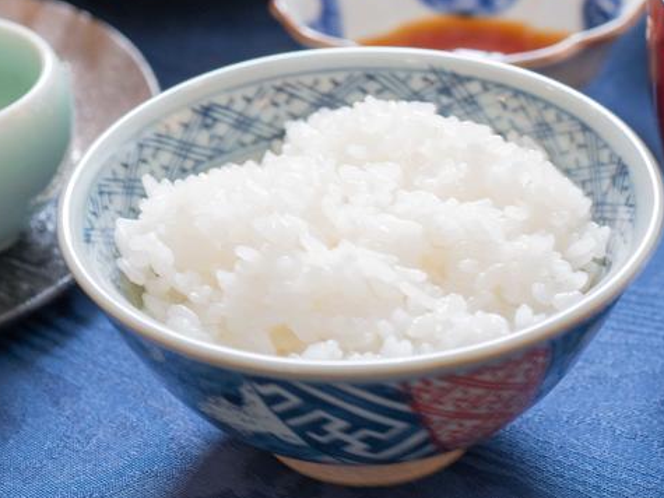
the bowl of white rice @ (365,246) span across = 122 millimetres
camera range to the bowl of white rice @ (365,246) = 530 millimetres
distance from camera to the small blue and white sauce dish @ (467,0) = 684 millimetres
